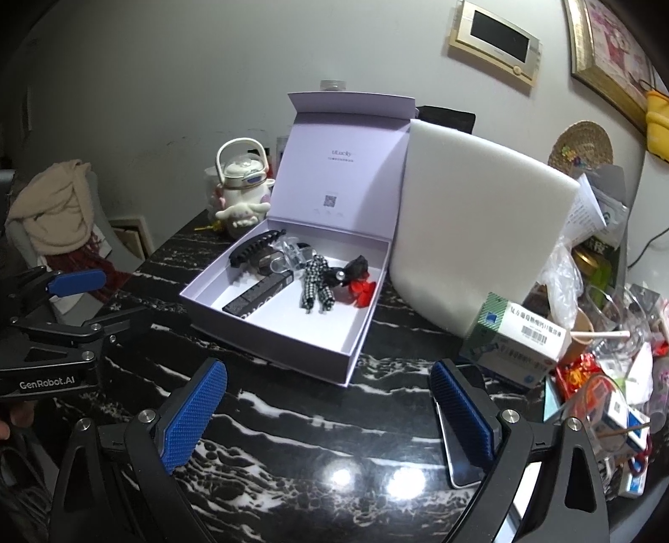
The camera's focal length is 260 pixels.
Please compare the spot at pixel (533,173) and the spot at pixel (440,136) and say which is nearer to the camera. The nearer one is the spot at pixel (533,173).
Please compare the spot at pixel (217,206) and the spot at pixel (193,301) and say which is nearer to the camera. The nearer one is the spot at pixel (193,301).
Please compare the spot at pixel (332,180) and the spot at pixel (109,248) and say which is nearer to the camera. The nearer one is the spot at pixel (332,180).
